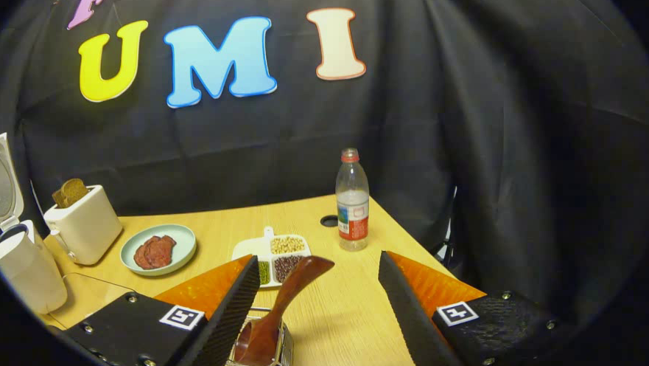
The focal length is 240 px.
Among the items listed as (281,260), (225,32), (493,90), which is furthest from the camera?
(225,32)

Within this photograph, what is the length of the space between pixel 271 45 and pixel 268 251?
0.683 metres

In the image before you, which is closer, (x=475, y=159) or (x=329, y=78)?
(x=475, y=159)

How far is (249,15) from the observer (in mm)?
573

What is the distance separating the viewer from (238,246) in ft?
1.503

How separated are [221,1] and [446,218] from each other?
1212 mm

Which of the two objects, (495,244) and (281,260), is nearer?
(281,260)

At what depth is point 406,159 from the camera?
768 millimetres

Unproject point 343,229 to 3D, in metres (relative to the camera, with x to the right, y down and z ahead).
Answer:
(0.035, 0.097, 0.427)

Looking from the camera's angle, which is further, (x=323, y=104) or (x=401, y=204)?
(x=401, y=204)

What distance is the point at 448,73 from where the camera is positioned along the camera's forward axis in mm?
587

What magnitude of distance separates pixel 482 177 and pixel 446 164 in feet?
0.534

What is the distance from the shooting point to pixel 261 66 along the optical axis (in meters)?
0.644

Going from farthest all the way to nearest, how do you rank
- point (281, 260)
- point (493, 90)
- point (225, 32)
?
point (225, 32) → point (493, 90) → point (281, 260)

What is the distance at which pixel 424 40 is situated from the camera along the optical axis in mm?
615

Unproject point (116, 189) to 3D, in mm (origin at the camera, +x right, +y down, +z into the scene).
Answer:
(-782, 60, 629)

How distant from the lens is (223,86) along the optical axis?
0.636 metres

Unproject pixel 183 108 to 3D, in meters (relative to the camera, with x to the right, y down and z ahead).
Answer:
(-0.455, -0.261, 0.626)

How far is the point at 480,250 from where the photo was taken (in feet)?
1.995

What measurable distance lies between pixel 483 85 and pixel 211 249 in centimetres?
86.1

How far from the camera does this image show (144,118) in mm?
595

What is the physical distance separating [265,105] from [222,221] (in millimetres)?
417

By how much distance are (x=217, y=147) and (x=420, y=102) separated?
68.7 cm
